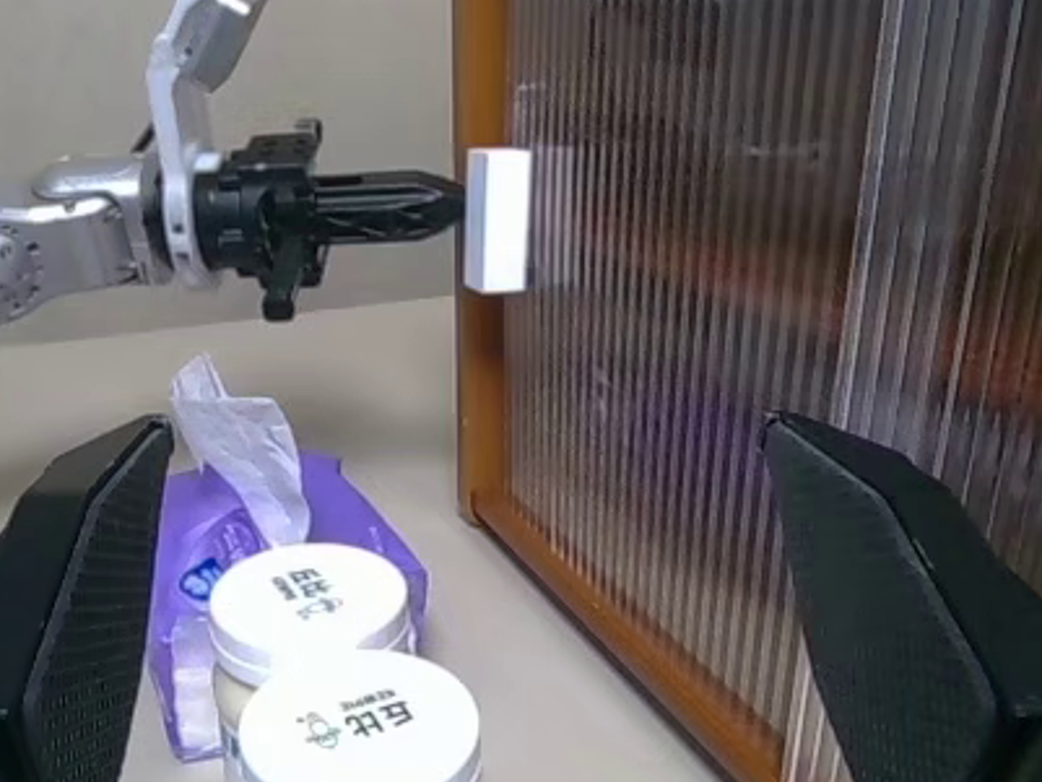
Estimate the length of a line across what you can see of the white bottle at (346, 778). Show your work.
True size ≈ 5.0 cm
Edges: (242, 778), (479, 778)
Size in the image = 479 - 242 = 237 px
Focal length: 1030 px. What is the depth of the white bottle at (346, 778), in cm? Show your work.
Depth = focal length · true size / size in the image = 1030 · 5.0 / 237 = 21.7 cm
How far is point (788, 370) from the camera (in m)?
0.265
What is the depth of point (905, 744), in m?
0.078
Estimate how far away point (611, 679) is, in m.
0.370
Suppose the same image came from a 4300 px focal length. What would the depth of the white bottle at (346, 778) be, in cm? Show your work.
Depth = focal length · true size / size in the image = 4300 · 5.0 / 237 = 90.7 cm
